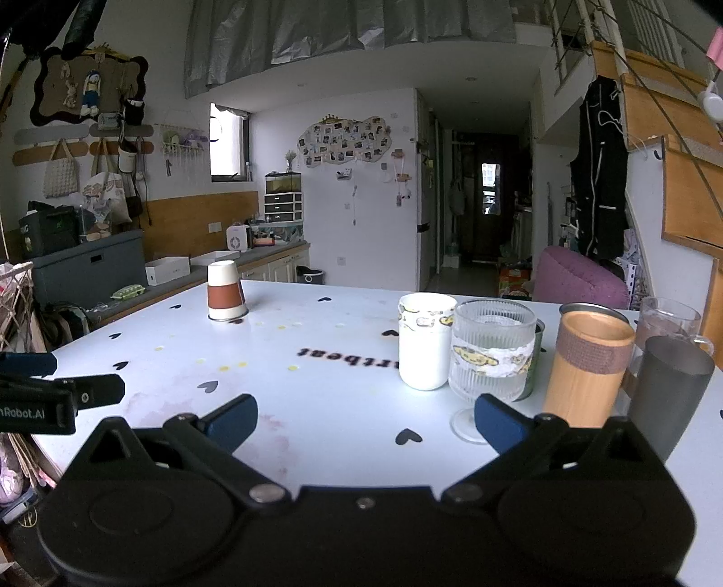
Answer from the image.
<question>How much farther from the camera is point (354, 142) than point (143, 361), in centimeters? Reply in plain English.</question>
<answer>The distance from the camera to point (354, 142) minus the distance to point (143, 361) comes out to 223 centimeters.</answer>
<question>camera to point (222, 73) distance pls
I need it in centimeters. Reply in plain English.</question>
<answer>From the lens, point (222, 73) is about 179 centimeters away.</answer>
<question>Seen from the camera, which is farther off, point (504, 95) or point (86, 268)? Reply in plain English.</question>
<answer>Between point (504, 95) and point (86, 268), the object deeper in the scene is point (504, 95).</answer>
